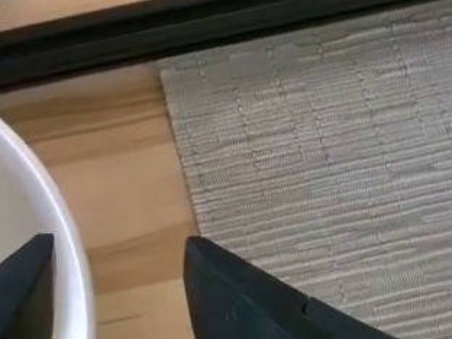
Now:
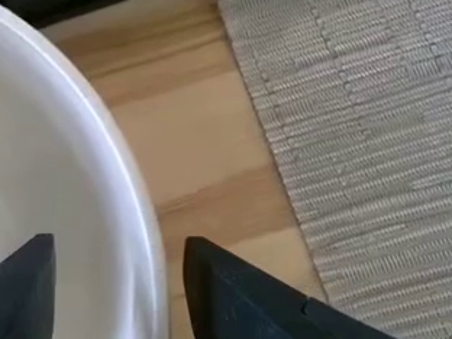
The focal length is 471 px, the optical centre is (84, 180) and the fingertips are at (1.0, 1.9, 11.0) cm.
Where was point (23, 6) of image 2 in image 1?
[8, 75]
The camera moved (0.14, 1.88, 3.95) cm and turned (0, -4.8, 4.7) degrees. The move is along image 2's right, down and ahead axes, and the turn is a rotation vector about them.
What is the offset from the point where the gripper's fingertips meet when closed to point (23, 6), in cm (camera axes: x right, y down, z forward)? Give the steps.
In image 1: (8, 75)
Lens distortion: small
Without the rotation = (8, 75) rotated by (0, 4.8, -4.7) degrees = (40, 81)
Disparity in y = 81 - 6 = 75 px
Pixels from centre = 81 - 180 = -99 px
Depth = (focal length * move down - pixels from centre * move ahead) / disparity = (471 * 1.88 - (-99) * 3.95) / 75 = (885.48 - (-391.05)) / 75 = 1276.53 / 75 = 17.0 cm
Right of the camera = (x - centre x) * depth / focal length = (23 - 84) * 17.0 / 471 = -2.2 cm
Down from the camera = (y - centre y) * depth / focal length = (6 - 180) * 17.0 / 471 = -6.3 cm
Offset = (right, down, depth) - fingertips = (-2.2, -6.3, 17.0) - (1.0, 1.9, 11.0) = (-3.2, -8.2, 6.0) cm
Would the fingertips close on that exact spot? no
